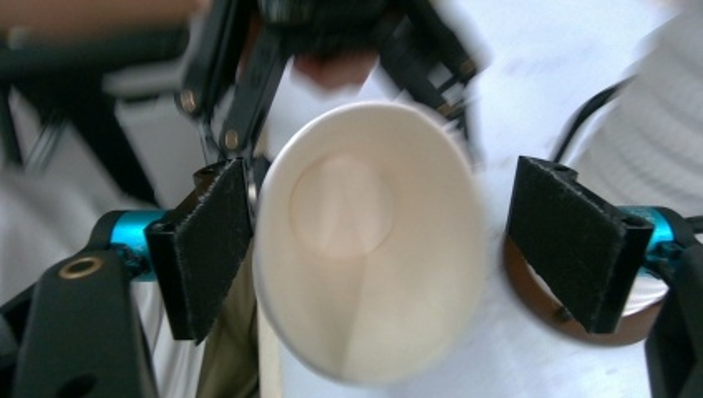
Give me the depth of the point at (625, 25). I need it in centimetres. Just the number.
44.0
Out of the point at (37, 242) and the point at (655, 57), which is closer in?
point at (655, 57)
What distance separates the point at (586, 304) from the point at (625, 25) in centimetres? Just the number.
51.8
